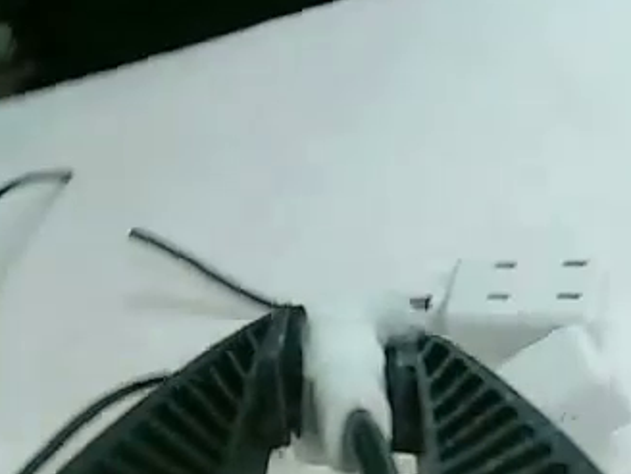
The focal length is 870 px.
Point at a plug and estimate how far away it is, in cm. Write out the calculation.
Pixel: (503, 303)
Endpoints: (437, 312), (599, 312)
Apparent size = 599 - 437 = 162 px
True size ≈ 5.0 cm
Distance from the camera = focal length · true size / apparent size = 870 · 5.0 / 162 = 26.9 cm
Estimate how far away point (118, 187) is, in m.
0.400
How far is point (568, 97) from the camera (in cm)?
33.6
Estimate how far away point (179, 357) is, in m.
0.323
